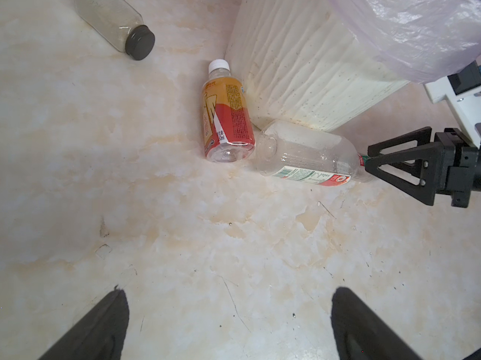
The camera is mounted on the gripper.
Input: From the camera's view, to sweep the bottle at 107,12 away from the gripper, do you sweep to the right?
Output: No
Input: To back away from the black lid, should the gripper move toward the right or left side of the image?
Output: Right
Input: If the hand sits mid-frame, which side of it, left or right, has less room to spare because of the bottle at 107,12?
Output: Left
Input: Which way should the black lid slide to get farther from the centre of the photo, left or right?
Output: Left
